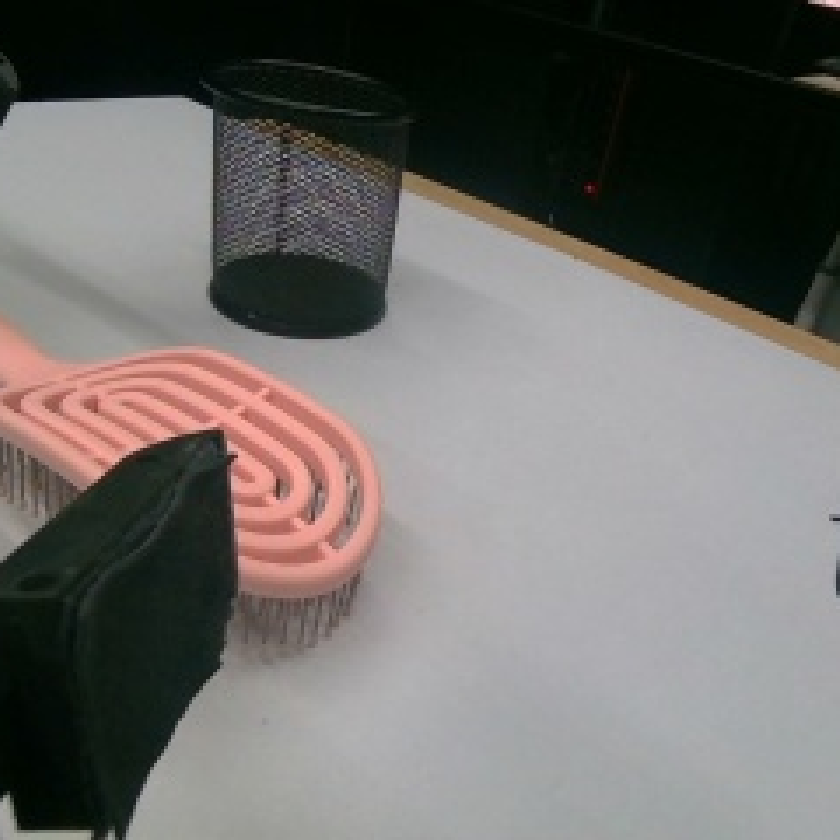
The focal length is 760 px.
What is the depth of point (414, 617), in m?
0.21
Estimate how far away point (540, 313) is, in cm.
40.8
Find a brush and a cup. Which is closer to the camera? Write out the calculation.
Brush: at (71, 414), depth ≈ 20.3 cm
Cup: at (309, 120), depth ≈ 28.6 cm
Comparison: 20.3 < 28.6
Answer: brush
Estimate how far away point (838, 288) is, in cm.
158.9
